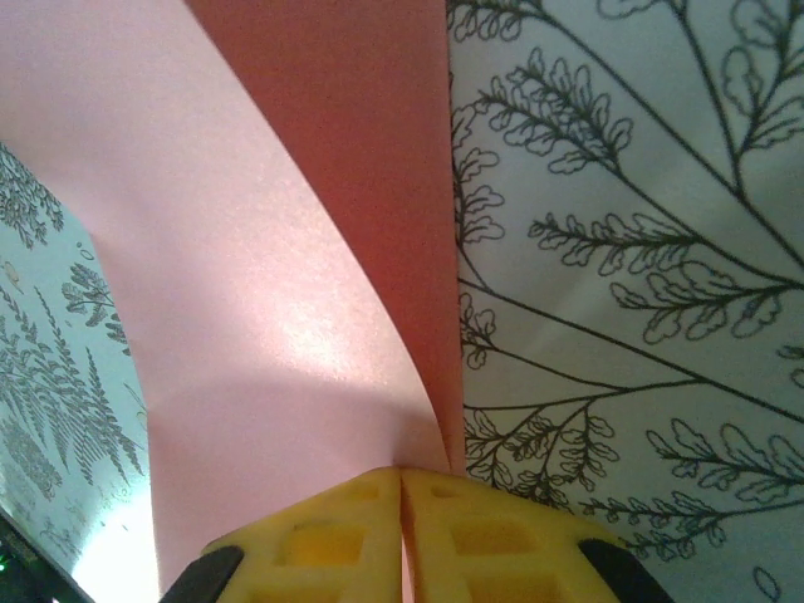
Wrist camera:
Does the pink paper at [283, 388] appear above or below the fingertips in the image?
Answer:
Above
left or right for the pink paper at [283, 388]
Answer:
Left
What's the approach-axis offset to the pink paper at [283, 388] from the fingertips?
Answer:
13 millimeters
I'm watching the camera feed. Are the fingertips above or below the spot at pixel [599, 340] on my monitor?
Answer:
Below
